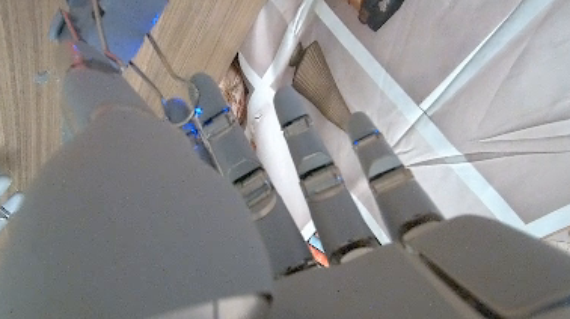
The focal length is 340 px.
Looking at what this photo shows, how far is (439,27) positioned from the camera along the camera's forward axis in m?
0.364

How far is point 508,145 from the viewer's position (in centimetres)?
36.0

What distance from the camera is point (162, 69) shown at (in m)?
0.466

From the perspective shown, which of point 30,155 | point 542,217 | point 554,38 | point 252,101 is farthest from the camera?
point 252,101

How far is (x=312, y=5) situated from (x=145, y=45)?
21.8 centimetres

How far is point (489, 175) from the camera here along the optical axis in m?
0.381

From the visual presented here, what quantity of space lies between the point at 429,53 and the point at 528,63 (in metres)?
0.086

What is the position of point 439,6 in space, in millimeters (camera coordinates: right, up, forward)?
(150, 138, 358)

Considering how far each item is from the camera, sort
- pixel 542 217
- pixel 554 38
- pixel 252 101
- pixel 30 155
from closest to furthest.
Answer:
1. pixel 554 38
2. pixel 542 217
3. pixel 30 155
4. pixel 252 101

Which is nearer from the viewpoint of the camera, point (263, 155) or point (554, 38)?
point (554, 38)

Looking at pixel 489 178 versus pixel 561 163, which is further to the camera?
pixel 489 178

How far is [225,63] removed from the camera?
56.7 cm

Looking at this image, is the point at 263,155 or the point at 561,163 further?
the point at 263,155

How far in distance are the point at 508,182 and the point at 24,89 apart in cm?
51.0

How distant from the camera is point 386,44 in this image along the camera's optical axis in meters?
0.404

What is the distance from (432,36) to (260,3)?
0.241 metres

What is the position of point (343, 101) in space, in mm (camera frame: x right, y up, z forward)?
(75, 70, 467)

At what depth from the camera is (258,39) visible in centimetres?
53.1

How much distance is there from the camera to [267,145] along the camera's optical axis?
58.9cm

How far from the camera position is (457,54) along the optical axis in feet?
1.190

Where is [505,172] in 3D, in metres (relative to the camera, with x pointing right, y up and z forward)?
(0.225, -0.014, 0.370)

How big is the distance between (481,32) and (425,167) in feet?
0.472

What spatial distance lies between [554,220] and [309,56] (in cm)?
32.3
